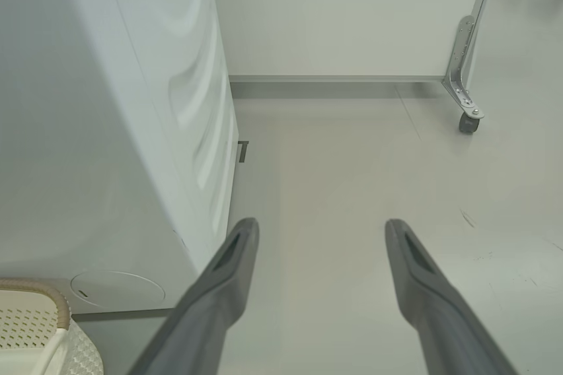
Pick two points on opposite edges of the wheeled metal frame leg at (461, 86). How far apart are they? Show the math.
True size ≈ 24.6 cm
Endpoints: (457, 32), (466, 133)
Apparent size = √((466 - 457)² + (133 - 32)²) = 101 px
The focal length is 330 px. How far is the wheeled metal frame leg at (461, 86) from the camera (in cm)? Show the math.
Distance = focal length × true size / apparent size = 330 × 24.6 / 101 = 80.4 cm
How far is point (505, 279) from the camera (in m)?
0.519
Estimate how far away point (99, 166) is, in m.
0.256
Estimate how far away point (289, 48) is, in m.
0.795
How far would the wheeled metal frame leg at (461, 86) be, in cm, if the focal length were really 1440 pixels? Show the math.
Distance = focal length × true size / apparent size = 1440 × 24.6 / 101 = 350.7 cm
